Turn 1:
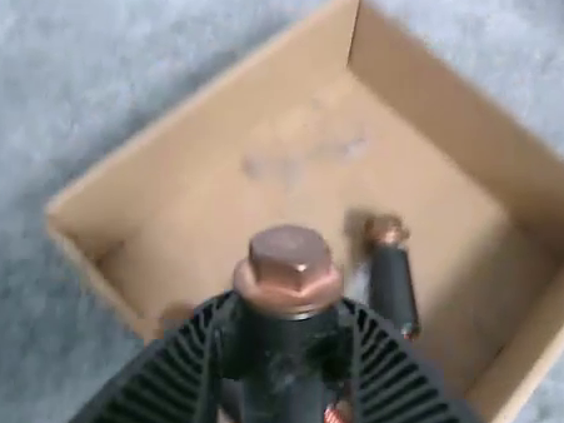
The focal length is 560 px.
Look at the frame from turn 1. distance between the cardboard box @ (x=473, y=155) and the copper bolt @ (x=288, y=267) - 18.2 cm
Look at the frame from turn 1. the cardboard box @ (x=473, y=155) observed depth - 25.8 cm
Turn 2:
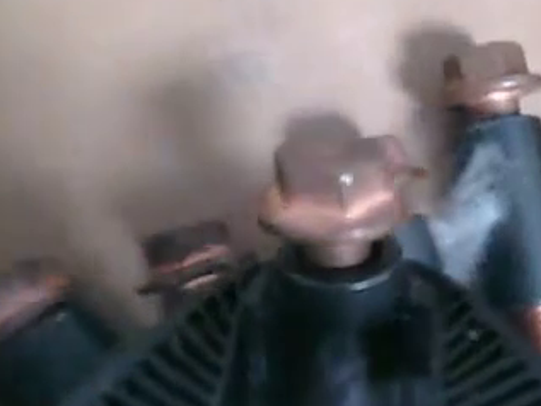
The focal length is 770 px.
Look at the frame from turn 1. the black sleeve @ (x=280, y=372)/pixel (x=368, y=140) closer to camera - the black sleeve @ (x=280, y=372)
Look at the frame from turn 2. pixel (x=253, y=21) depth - 16.3 cm
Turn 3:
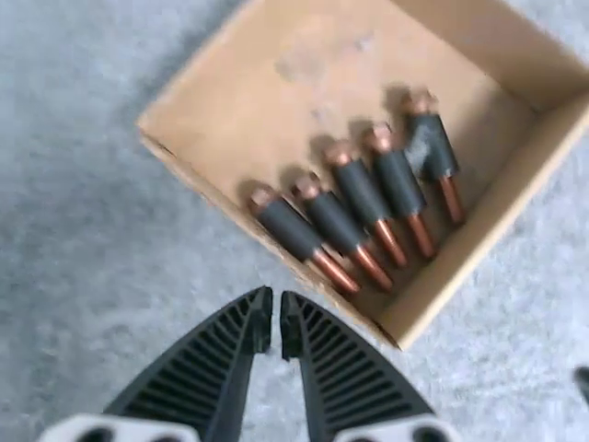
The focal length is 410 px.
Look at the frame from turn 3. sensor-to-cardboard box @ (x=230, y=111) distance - 24.0 cm
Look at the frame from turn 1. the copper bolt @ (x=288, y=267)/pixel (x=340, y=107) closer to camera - the copper bolt @ (x=288, y=267)
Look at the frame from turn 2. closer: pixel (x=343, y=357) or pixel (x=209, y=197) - pixel (x=343, y=357)
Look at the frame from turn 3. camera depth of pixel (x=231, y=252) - 23.1 cm
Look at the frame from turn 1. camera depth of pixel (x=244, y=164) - 26.6 cm
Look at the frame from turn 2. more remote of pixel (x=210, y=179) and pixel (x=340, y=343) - pixel (x=210, y=179)
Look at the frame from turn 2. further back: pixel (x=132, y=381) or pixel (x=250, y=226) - pixel (x=250, y=226)
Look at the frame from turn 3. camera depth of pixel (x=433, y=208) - 23.4 cm
